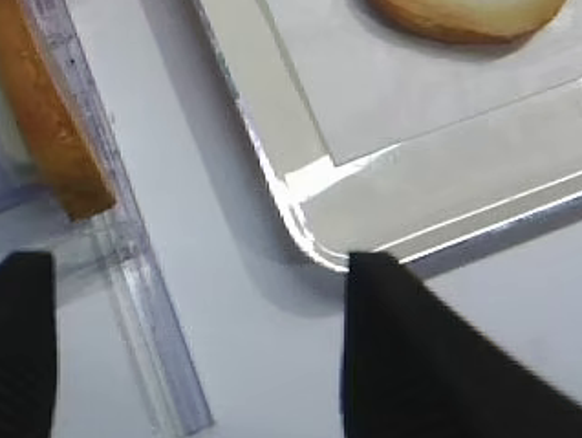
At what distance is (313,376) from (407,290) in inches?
10.89

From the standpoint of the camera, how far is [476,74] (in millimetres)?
408

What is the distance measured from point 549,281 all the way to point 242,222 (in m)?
0.130

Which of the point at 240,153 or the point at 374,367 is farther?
the point at 240,153

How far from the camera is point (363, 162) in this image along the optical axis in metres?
0.396

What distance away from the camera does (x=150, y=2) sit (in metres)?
0.405

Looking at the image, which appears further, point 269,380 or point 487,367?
point 269,380

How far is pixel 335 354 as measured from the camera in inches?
14.98

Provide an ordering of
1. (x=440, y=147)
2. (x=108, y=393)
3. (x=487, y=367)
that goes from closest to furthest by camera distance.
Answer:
(x=487, y=367) → (x=108, y=393) → (x=440, y=147)

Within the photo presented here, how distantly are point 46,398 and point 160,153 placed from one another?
28.5cm

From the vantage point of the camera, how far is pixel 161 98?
397 millimetres

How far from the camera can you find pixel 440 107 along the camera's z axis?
0.404 meters

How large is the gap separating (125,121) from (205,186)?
0.047 metres

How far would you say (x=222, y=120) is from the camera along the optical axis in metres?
0.397

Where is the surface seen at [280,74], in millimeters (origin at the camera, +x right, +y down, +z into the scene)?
(-4, -65, 401)

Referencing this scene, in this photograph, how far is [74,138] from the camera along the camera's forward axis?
296 millimetres

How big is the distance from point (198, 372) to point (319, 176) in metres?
0.097

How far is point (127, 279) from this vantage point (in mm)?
379

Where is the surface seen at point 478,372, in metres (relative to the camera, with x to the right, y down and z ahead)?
(0.017, 0.014, 0.090)

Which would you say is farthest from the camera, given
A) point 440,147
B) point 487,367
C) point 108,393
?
point 440,147

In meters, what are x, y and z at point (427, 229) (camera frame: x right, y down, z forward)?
(0.057, 0.004, 0.392)

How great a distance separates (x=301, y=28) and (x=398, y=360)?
325mm

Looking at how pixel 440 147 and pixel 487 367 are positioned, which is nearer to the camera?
pixel 487 367
